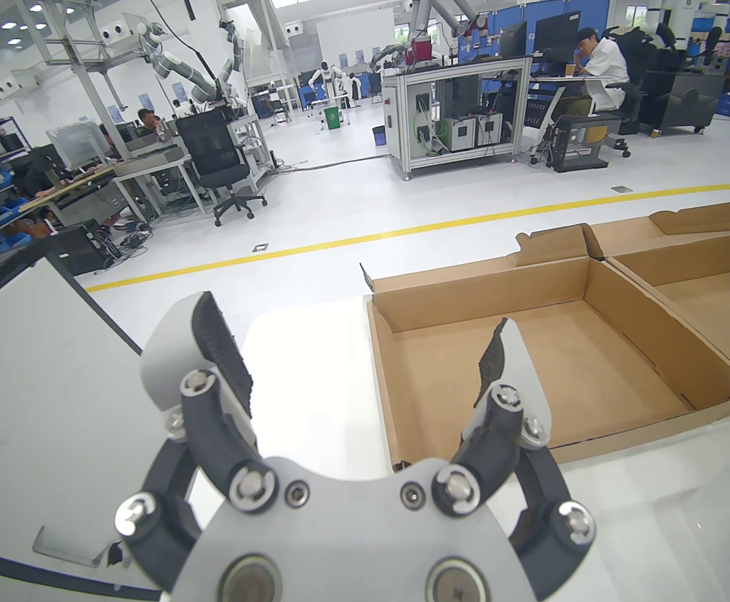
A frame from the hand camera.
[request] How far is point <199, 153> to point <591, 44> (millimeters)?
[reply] It comes to 4026 mm.
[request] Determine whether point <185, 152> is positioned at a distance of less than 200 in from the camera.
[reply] yes
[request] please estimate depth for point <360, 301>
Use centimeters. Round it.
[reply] 49 cm, roughly.
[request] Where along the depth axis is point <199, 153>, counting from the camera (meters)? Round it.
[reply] Its depth is about 2.75 m.
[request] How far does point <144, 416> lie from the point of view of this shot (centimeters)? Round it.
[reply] 53 cm from the camera.
